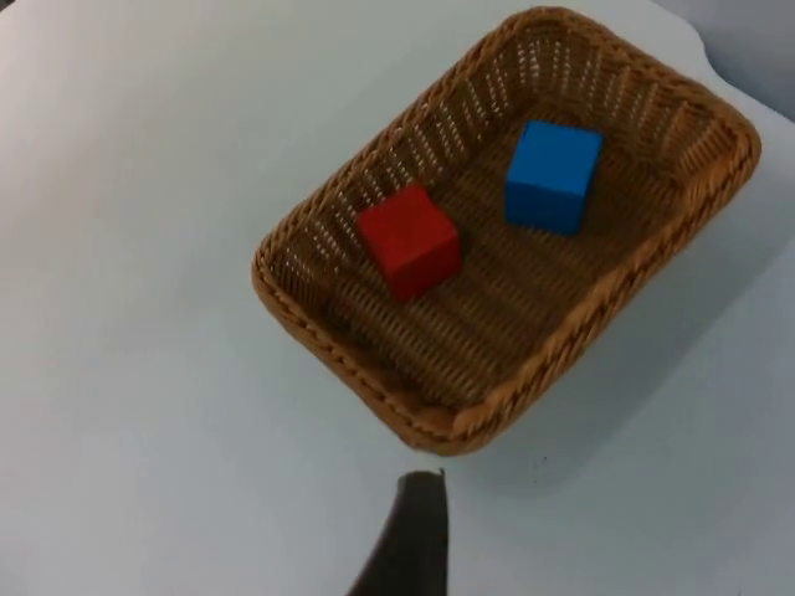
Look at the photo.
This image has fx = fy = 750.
Prompt: Can you estimate how long the basket is, in metres?
Response: 0.291 m

Prompt: Between the red cube at (413, 241) and the blue cube at (553, 164), what's the distance, in metres?
Response: 0.102 m

Prompt: From where this photo was taken, how far away is the basket, in metres?
Response: 0.488 m

Prompt: Please work out how wide the red cube at (413, 241) is. Measure in metres.
Response: 0.052 m

